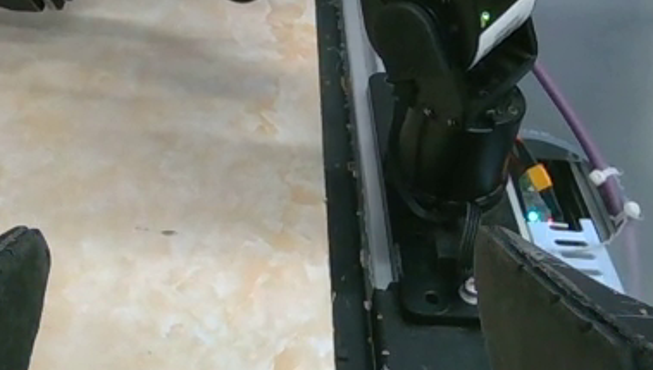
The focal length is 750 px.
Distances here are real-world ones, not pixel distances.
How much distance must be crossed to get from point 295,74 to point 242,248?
165 millimetres

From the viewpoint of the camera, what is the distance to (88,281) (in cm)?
36.2

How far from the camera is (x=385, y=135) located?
1.500 feet

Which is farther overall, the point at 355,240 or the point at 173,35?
the point at 173,35

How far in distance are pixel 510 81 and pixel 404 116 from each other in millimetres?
57

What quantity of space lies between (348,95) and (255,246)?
15.0cm

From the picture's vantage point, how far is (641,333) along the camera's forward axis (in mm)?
96

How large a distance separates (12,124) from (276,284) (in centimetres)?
19.8

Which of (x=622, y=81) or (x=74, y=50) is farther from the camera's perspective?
(x=622, y=81)

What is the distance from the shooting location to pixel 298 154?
1.488ft

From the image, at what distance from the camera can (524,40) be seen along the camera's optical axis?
1.269 ft

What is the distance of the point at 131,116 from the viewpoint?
1.508ft

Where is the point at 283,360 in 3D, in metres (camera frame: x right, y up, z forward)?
(-0.021, -0.080, 0.345)

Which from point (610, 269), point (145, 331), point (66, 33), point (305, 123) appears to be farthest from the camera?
point (66, 33)

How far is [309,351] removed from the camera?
1.154ft

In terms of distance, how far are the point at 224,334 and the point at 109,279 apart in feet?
0.216

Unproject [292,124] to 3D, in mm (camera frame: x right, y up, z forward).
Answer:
(-23, 38, 472)

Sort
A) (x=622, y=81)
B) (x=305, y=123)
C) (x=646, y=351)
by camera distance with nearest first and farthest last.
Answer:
(x=646, y=351) → (x=305, y=123) → (x=622, y=81)

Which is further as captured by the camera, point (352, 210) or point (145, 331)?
point (352, 210)

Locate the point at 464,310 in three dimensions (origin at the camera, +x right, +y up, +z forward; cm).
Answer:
(6.5, -6.0, 36.8)

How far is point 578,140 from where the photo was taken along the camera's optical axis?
1.551ft

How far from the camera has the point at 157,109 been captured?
0.467 metres

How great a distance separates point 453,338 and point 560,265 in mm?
245
